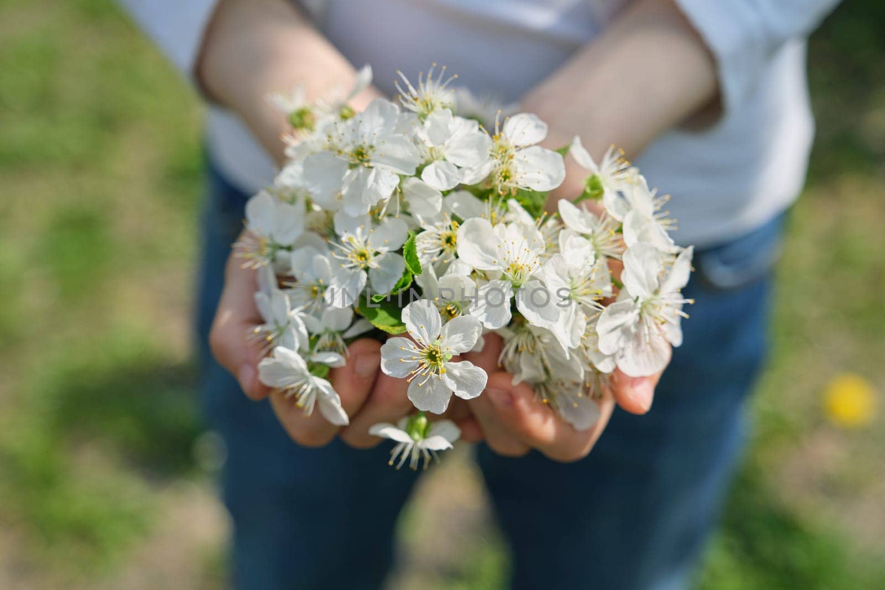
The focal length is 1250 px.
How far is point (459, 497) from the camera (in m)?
0.789
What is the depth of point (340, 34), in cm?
47.3
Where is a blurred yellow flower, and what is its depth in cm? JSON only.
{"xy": [849, 401], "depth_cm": 81.3}
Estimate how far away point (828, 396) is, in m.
0.830
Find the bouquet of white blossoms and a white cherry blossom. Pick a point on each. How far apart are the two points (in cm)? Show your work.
Bouquet of white blossoms: at (456, 258), depth ≈ 38.5 cm
White cherry blossom: at (646, 311), depth ≈ 38.9 cm
Difference in the image plane ≈ 6.1 cm
Depth difference = 38.9 - 38.5 = 0.4 cm
Total distance = √(difference in the image plane² + depth difference²) = √(6.1² + 0.4²) = 6.1 cm
